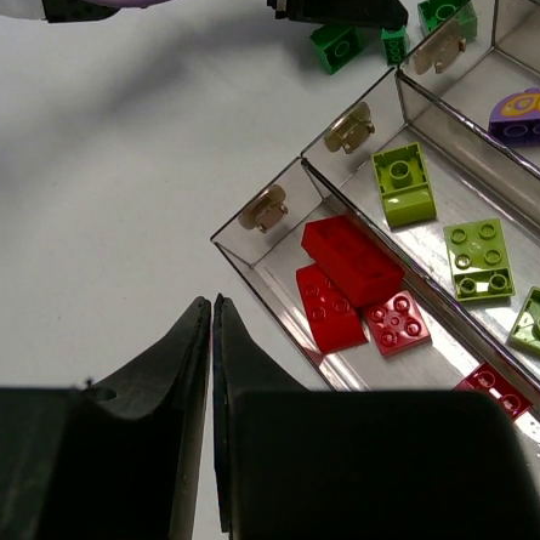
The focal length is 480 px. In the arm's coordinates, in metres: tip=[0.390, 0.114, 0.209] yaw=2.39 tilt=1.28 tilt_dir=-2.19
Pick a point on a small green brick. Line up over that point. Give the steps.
Small green brick: pixel (482, 276)
Where the gripper would land: (338, 377)
Error right in the image ≈ 0.094 m
Error up in the image ≈ 0.053 m
Image right, in the arm's axes = (cos(yaw), sin(yaw)) = (cos(2.39), sin(2.39)) = (-0.731, 0.683)
Image up, in the arm's axes = (-sin(yaw), cos(yaw)) = (-0.683, -0.731)
Move = error right * image right + error up * image up = 0.094 * (-0.731, 0.683) + 0.053 * (-0.683, -0.731) = (-0.105, 0.025) m
New position = tip + move = (0.390, 0.114) + (-0.105, 0.025) = (0.285, 0.139) m
Distance to move = sqrt((-0.105)^2 + 0.025^2) = 0.108 m
Lined up to begin with (within 0.02 m)? 0.108 >= 0.02, so no
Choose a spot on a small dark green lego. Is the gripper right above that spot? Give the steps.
Small dark green lego: pixel (336, 43)
Where the gripper would land: (338, 377)
Error right in the image ≈ 0.023 m
Error up in the image ≈ 0.254 m
Image right, in the arm's axes = (cos(yaw), sin(yaw)) = (cos(2.39), sin(2.39)) = (-0.731, 0.683)
Image up, in the arm's axes = (-sin(yaw), cos(yaw)) = (-0.683, -0.731)
Move = error right * image right + error up * image up = 0.023 * (-0.731, 0.683) + 0.254 * (-0.683, -0.731) = (-0.190, -0.170) m
New position = tip + move = (0.390, 0.114) + (-0.190, -0.170) = (0.200, -0.056) m
Distance to move = sqrt((-0.190)^2 + (-0.170)^2) = 0.255 m
Lined up (within 0.02 m)? 0.255 >= 0.02, so no
